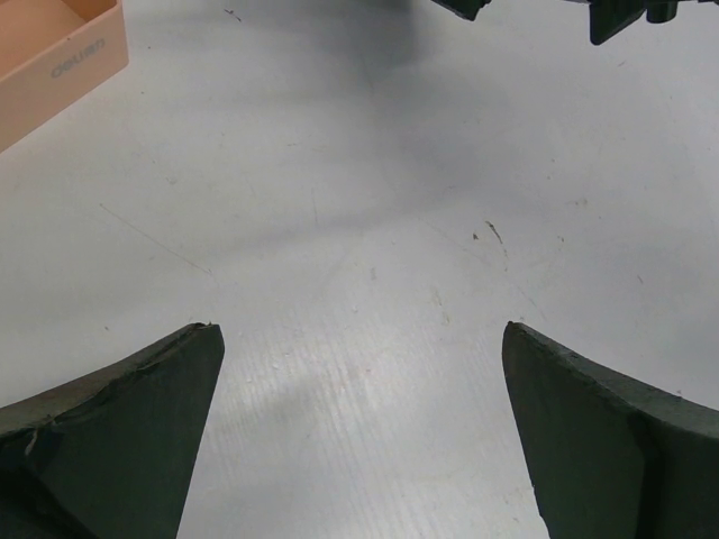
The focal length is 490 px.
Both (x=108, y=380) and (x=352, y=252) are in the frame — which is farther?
(x=352, y=252)

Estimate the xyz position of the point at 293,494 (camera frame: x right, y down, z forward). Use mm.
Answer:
(-32, 110, 236)

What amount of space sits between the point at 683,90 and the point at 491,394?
36.3 cm

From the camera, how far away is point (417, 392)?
272mm

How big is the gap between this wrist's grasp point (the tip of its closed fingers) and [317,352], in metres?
0.12

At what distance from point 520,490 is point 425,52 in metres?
0.29

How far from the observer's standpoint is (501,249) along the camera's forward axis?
32.1cm

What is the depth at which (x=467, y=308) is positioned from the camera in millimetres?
299

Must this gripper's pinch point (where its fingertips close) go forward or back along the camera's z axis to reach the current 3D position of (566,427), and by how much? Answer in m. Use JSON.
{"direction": "back", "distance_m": 0.048}

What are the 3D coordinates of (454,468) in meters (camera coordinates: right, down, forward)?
(0.052, 0.110, 0.267)

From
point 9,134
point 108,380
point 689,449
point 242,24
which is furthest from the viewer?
point 242,24

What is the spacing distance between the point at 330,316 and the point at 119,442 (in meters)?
0.18

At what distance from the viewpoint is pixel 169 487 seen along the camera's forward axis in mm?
113

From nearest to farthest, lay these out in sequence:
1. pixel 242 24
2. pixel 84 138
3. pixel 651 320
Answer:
1. pixel 84 138
2. pixel 242 24
3. pixel 651 320

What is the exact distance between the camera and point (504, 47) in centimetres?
37.8

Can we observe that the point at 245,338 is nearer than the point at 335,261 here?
Yes

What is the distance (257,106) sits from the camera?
0.955 ft

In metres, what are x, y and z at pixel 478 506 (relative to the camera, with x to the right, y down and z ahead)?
(0.065, 0.131, 0.265)

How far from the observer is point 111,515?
8.7 centimetres

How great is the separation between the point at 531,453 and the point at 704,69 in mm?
512

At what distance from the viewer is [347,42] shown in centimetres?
32.8

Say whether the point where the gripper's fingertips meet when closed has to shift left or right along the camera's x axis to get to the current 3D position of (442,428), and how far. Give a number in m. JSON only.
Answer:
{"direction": "right", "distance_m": 0.046}

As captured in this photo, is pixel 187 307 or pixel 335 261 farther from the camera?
pixel 335 261

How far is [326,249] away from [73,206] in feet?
0.43

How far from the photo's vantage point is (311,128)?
11.77 inches

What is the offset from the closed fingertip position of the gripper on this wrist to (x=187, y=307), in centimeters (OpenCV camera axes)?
(-8.7, -0.1, 9.6)

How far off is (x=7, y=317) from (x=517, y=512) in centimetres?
27.8
